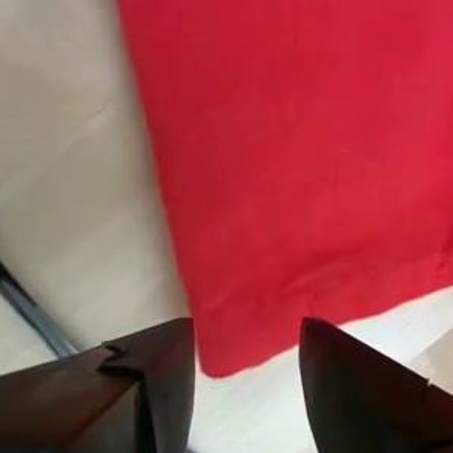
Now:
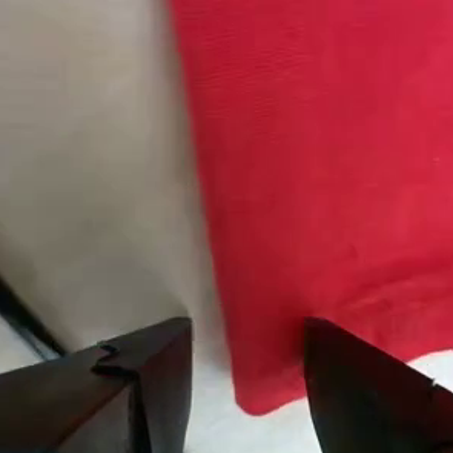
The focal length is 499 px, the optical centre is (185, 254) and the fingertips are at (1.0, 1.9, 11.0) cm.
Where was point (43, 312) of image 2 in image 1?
[43, 299]
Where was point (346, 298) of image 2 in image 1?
[281, 282]
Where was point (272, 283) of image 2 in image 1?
[222, 272]
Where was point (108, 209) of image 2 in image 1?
[89, 216]
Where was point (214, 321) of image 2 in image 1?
[178, 299]
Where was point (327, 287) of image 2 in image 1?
[265, 272]
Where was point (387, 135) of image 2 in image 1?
[303, 154]
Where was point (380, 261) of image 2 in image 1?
[306, 251]
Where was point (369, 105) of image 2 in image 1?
[286, 131]
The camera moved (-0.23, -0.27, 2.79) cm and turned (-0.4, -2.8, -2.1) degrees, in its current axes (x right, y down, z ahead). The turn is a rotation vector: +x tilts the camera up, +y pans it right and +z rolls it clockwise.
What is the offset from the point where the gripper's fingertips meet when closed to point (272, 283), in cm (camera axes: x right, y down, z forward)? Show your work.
Same point in image 1: (222, 272)
Lens distortion: small
Corrected for the turn = (222, 272) rotated by (0.4, 2.8, 2.1) degrees = (246, 270)
Shift in x = 246 − 272 = -26 px
Pixels from centre = 246 − 185 = 61 px
Depth = (focal length × move right − pixels from centre × move ahead) / shift = (499 × (-0.23) − 61 × 2.79) / (-26) = (-114.77 − 170.19) / (-26) = -284.96 / (-26) = 11.0 cm
Right of the camera = (x − centre x) × depth / focal length = (272 − 185) × 11.0 / 499 = 1.9 cm
Down from the camera = (y − centre y) × depth / focal length = (283 − 254) × 11.0 / 499 = 0.6 cm
From the fingertips = (right, down, depth) − fingertips = (1.9, 0.6, 11.0) − (1.0, 1.9, 11.0) = (0.9, -1.3, 0.0) cm
Between the fingers? maybe
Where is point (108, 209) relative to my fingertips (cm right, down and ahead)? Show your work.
Same point in image 1: (89, 216)
Lens distortion: small
Corrected for the turn = (89, 216) rotated by (0.4, 2.8, 2.1) degrees = (116, 210)
Shift in x = 116 − 108 = 8 px, too small to triangulate
Depth by eye ≈ 9.7 cm
Right of the camera = (x − centre x) × depth / focal length = (108 − 185) × 9.7 / 499 = -1.5 cm
Down from the camera = (y − centre y) × depth / focal length = (209 − 254) × 9.7 / 499 = -0.9 cm
From the fingertips = (right, down, depth) − fingertips = (-1.5, -0.9, 9.7) − (1.0, 1.9, 11.0) = (-2.5, -2.8, -1.3) cm
Between the fingers? no
